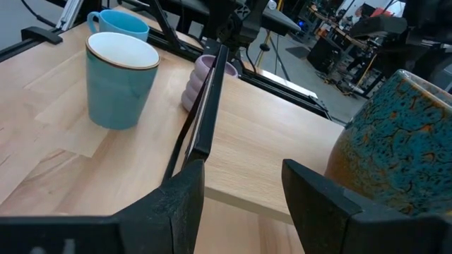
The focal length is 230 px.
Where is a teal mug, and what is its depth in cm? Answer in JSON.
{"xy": [123, 59], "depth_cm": 28.9}
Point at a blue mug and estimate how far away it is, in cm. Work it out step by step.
Position in the image: (109, 16)
Edges: (87, 18), (148, 28)
Apparent span = sqrt((148 - 87)**2 + (28 - 18)**2) = 62 px
Actual span ~ 11.7 cm
Depth = focal length * actual span / apparent span = 230 * 11.7 / 62 = 43.4 cm
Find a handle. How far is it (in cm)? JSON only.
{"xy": [93, 14], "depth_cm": 42.7}
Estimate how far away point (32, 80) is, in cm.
35.5
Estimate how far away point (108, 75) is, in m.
0.285
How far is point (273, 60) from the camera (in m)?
3.593
